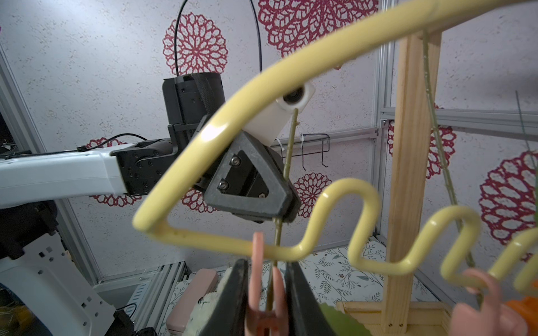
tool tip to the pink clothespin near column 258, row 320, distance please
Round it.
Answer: Around 2 centimetres to the pink clothespin near column 258, row 320.
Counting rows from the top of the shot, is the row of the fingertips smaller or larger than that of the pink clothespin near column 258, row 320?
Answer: The row number is smaller for the fingertips.
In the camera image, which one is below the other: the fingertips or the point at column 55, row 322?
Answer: In the camera image, the point at column 55, row 322 is below the fingertips.
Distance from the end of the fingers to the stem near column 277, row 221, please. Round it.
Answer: Distance is 4 centimetres.
